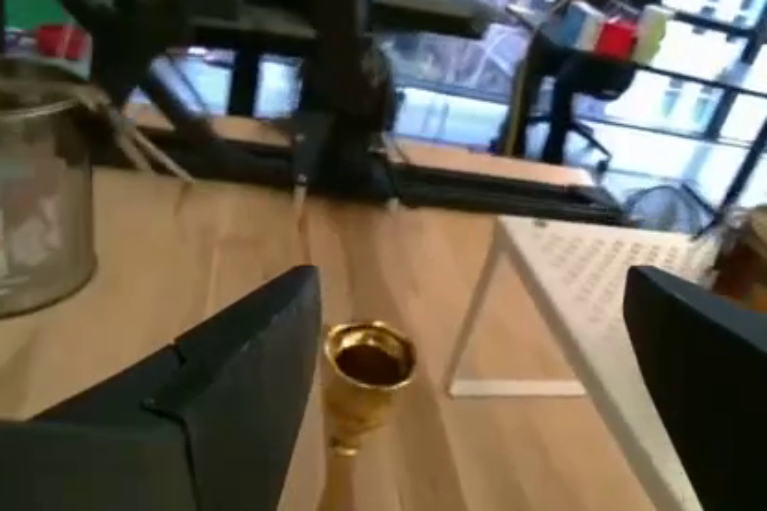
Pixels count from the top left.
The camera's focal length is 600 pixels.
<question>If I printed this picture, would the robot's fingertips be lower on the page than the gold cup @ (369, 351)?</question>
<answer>no</answer>
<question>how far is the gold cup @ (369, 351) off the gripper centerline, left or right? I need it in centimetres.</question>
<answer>left: 3</answer>
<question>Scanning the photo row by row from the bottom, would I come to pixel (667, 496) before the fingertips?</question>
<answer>yes</answer>
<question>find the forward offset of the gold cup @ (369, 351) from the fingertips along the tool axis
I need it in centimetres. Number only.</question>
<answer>8</answer>
